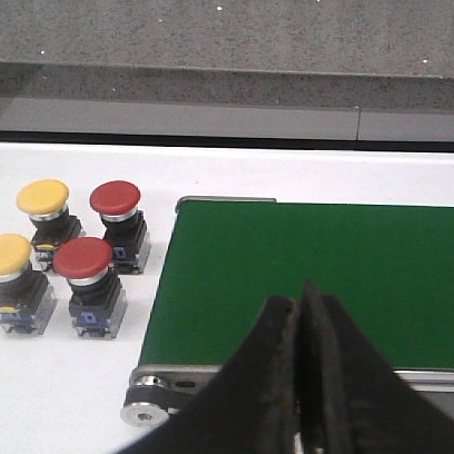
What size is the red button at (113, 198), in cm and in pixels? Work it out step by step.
Physical size ≈ 3.8 cm
Edge pixels: (90, 198), (139, 198)
Size in the image = 139 − 90 = 49 px
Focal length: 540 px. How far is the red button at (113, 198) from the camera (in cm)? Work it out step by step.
Depth = focal length × physical size ÷ size in the image = 540 × 3.8 ÷ 49 = 41.9 cm
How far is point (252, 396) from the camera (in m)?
0.076
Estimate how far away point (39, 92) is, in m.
0.569
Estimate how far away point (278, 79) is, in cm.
55.1
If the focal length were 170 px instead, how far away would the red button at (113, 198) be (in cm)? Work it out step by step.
Depth = focal length × physical size ÷ size in the image = 170 × 3.8 ÷ 49 = 13.2 cm
